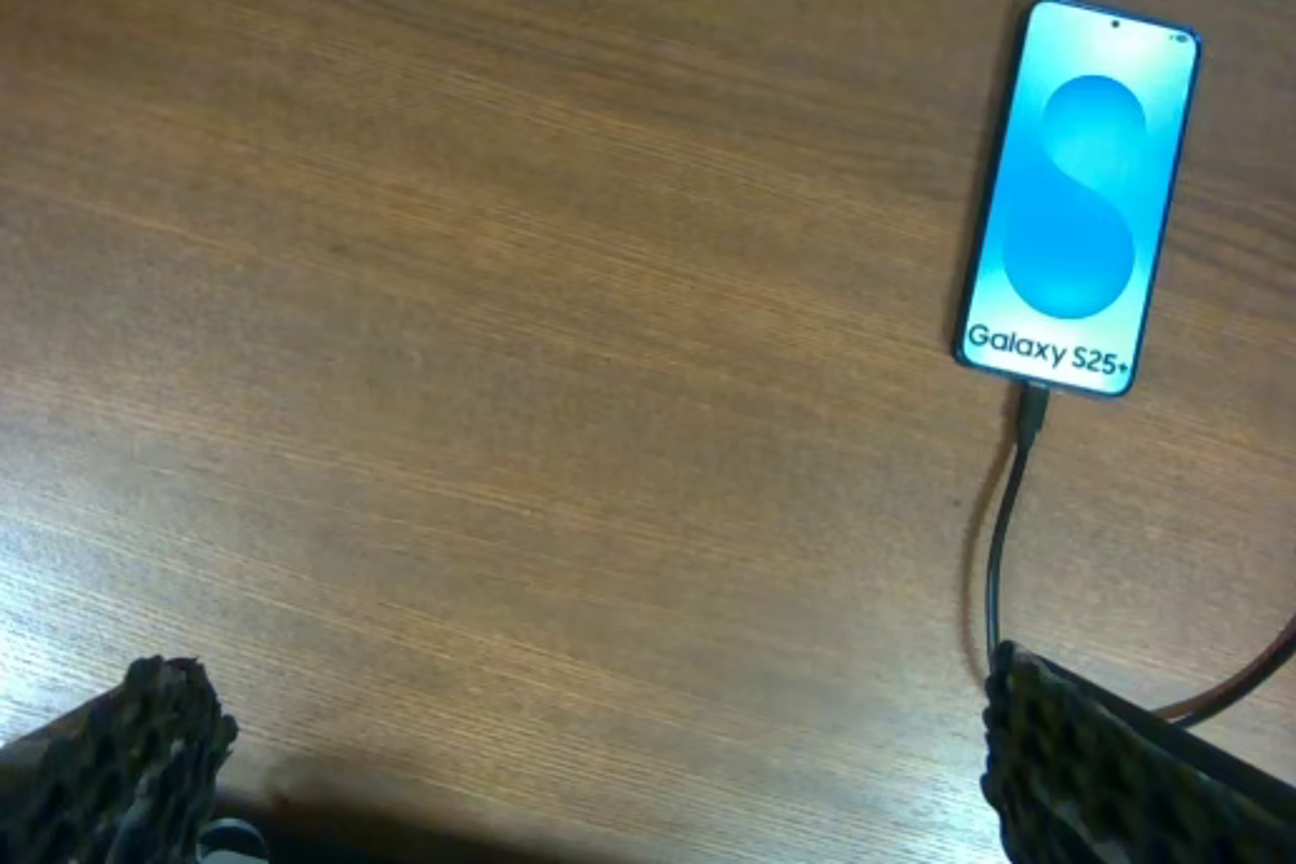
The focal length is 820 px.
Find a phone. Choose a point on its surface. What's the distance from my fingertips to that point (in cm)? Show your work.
Where the fingertips would meet: at (603, 702), depth ≈ 9.5 cm
Phone: at (1103, 81), depth ≈ 33.5 cm
Forward = object depth − fingertip depth = 33.5 − 9.5 = 24.0 cm
Right of the fingertips ≈ 20.5 cm
Down from the fingertips ≈ -17.1 cm
Total distance = √(forward² + right² + down²) = √(24.0² + 20.5² + (-17.1)²) = 35.9 cm
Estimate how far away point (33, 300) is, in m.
0.319
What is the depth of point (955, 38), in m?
0.340
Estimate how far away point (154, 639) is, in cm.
32.1
